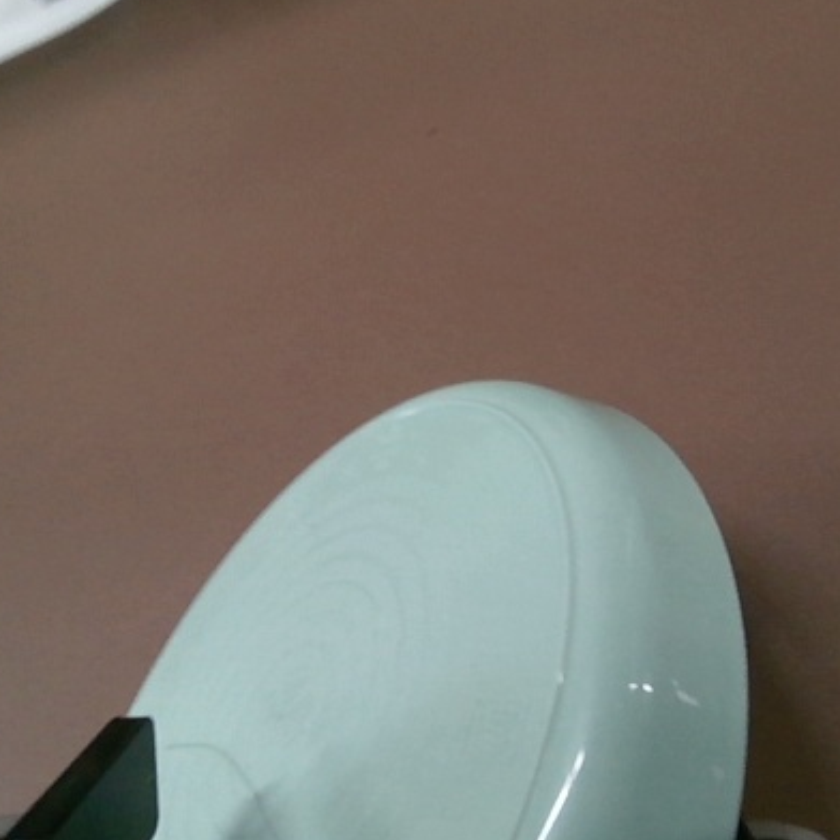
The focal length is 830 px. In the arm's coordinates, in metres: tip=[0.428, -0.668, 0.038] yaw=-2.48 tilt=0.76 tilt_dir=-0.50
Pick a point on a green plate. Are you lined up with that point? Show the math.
Green plate: at (448, 697)
Going straight down, the gripper lands at: (402, 738)
Error right in the picture ~ 0.023 m
Error up in the picture ~ -0.004 m
Picture right, in the arm's axes = (cos(yaw), sin(yaw)) = (cos(-2.48), sin(-2.48)) = (-0.789, -0.614)
Picture up, in the arm's axes = (-sin(yaw), cos(yaw)) = (0.614, -0.789)
Move = error right * picture right + error up * picture up = 0.023 * (-0.789, -0.614) + (-0.004) * (0.614, -0.789) = (-0.021, -0.011) m
New position = tip + move = (0.428, -0.668) + (-0.021, -0.011) = (0.407, -0.679) m
Length of the move = sqrt((-0.021)**2 + (-0.011)**2) = 0.024 m
Lined up (within 0.02 m)? 0.024 >= 0.02, so no
